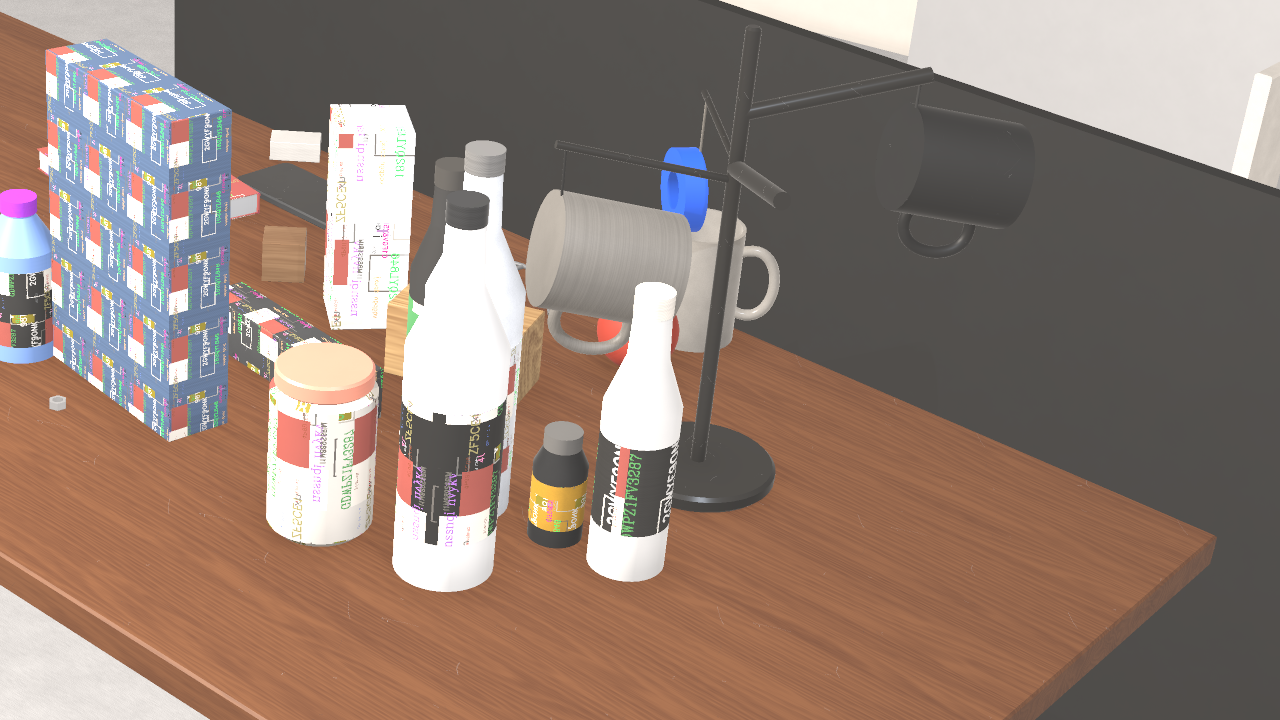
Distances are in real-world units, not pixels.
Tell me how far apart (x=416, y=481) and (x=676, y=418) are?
19.5cm

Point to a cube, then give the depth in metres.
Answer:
(284, 254), 2.034 metres

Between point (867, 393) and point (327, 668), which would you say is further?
point (867, 393)

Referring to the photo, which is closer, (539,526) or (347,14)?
(539,526)

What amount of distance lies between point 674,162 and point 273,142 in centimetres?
66.1

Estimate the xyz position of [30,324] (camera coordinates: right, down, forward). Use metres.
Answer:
(-0.515, -0.030, 1.846)

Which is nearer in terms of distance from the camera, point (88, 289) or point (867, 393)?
point (88, 289)

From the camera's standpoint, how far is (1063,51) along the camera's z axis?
4.63 meters

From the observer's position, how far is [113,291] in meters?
1.77

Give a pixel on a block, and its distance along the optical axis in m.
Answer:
(295, 146), 2.294 m

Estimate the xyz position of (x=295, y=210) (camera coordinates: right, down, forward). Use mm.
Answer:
(-343, -149, 2177)

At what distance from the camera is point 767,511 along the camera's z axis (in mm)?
1768

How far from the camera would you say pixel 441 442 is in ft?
5.12

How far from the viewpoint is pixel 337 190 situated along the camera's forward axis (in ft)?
6.26

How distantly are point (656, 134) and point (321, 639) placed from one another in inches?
42.24

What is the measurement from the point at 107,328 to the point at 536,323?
0.36 metres

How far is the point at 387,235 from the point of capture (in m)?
1.94

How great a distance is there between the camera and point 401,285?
1.97 metres

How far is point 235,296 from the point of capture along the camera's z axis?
1907 millimetres
